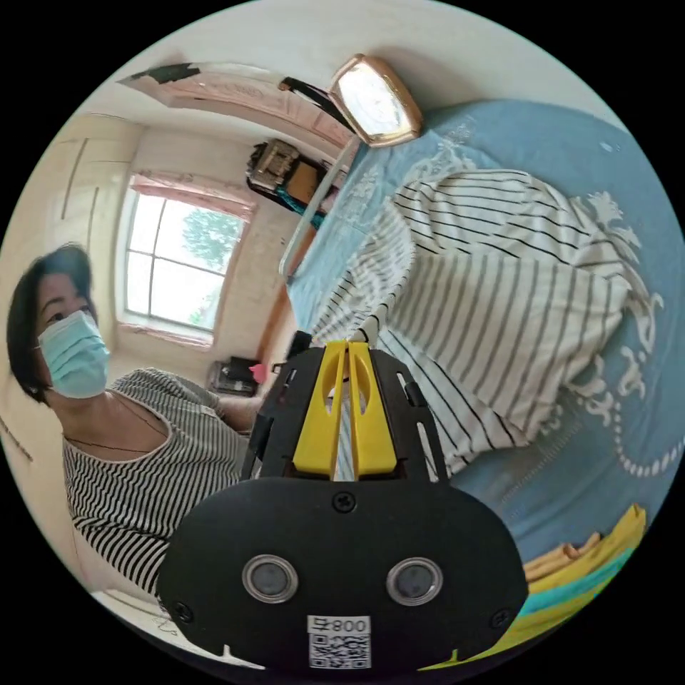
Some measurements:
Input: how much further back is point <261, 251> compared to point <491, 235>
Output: about 9.5 feet
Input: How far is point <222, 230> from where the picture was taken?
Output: about 9.0 feet
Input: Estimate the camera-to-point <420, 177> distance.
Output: about 1.4 feet
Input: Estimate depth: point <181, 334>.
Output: about 11.5 feet
